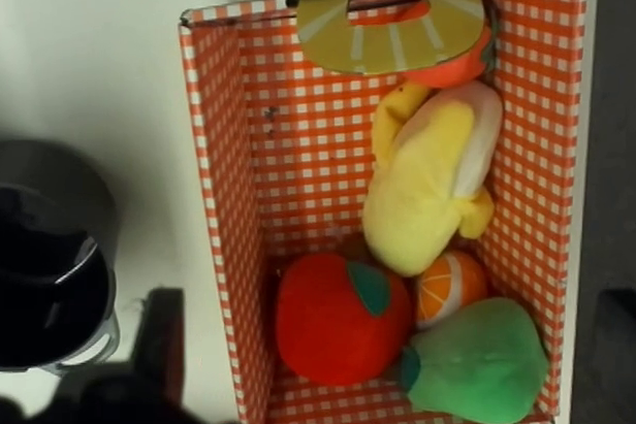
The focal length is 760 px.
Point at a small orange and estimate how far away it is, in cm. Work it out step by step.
Location: (453, 280)
Edge pixels: (416, 300), (482, 266)
Span in the image = sqrt((482 - 416)^2 + (300 - 266)^2) = 74 px
Physical span: about 4.5 cm
Distance from the camera = focal length * physical span / span in the image = 760 * 4.5 / 74 = 46.2 cm
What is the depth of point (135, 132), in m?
0.46
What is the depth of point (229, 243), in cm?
39.2
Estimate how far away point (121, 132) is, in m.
0.45
